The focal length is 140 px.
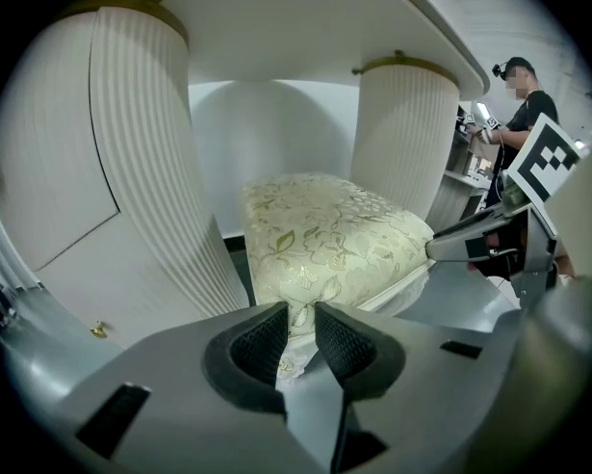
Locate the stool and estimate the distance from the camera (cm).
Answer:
(323, 233), 14.6 cm

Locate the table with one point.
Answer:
(281,37)

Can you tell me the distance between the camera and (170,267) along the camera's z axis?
0.163 m

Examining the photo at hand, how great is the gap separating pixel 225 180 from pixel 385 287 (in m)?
0.612

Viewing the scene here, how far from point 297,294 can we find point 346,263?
5.2 centimetres

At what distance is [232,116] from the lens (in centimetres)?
39.8

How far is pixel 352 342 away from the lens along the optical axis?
0.222 feet

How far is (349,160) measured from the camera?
63.9 cm

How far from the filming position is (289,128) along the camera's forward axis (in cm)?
48.5

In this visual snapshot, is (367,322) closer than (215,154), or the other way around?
(367,322)

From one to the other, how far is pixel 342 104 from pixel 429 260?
68.2 cm

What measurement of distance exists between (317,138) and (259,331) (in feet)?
2.196

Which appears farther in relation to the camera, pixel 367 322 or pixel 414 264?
pixel 414 264

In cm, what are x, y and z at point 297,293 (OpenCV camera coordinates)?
(0.1, 4.7, 11.7)

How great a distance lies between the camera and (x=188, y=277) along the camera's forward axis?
19.4 cm

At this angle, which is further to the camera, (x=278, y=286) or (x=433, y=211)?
(x=433, y=211)

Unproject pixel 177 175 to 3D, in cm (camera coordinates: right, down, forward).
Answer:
(-16.6, -8.5, 16.2)

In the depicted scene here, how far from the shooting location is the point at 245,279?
574mm

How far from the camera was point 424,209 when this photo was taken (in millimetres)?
325
